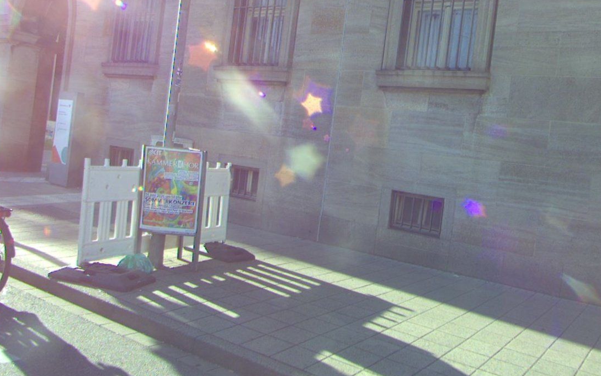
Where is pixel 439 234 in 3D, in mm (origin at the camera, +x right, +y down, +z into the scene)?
(1897, 616, 7259)

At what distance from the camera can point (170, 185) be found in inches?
236

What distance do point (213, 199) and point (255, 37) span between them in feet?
11.8

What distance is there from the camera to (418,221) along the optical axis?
7624 mm

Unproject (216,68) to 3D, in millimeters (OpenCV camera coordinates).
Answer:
(-1461, -2030, 9775)

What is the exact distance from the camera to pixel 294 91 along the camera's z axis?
28.9 ft

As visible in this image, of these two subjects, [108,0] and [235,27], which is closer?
[235,27]

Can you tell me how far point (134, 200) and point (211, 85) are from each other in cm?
441

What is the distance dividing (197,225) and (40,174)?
10.8 meters

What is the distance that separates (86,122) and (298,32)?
5.82 m

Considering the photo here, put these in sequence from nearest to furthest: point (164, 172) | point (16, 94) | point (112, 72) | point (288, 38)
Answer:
point (164, 172) → point (288, 38) → point (112, 72) → point (16, 94)

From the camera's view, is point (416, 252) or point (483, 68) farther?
point (416, 252)

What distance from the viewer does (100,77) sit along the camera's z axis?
12.1 metres

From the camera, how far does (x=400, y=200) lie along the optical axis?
7861 millimetres

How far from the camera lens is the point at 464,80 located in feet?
22.7

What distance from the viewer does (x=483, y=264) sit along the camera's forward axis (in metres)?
6.81

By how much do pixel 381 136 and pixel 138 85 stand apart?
5.73 meters

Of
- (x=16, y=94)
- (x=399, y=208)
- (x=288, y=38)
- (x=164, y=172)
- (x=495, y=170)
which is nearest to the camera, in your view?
(x=164, y=172)

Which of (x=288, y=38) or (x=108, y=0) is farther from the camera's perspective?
(x=108, y=0)

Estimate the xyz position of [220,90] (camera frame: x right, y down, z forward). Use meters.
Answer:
(-1.40, -1.67, 9.91)

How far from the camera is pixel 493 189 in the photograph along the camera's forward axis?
6.76 m

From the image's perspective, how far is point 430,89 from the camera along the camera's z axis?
23.9 ft

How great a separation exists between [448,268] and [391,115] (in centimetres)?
223
